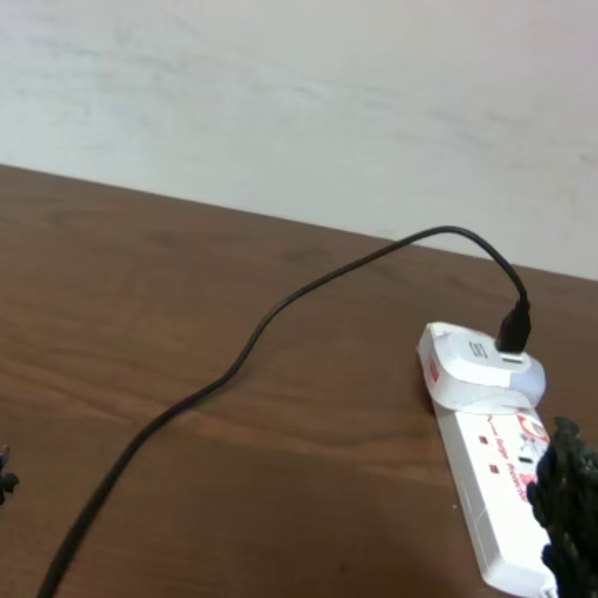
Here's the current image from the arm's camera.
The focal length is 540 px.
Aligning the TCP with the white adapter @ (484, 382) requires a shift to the right.
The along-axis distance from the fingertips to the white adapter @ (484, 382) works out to 8 inches.
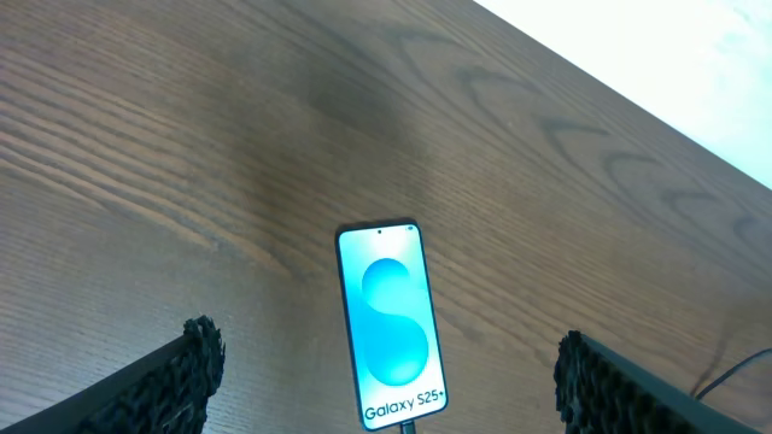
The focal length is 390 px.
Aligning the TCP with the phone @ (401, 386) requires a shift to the right.
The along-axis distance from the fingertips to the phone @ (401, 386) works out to 6 inches.
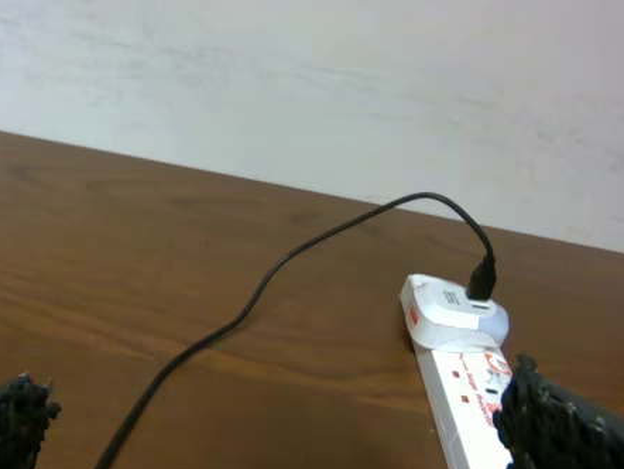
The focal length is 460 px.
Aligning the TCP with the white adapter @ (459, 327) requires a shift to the right.
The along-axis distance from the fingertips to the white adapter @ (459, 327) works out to 8 inches.
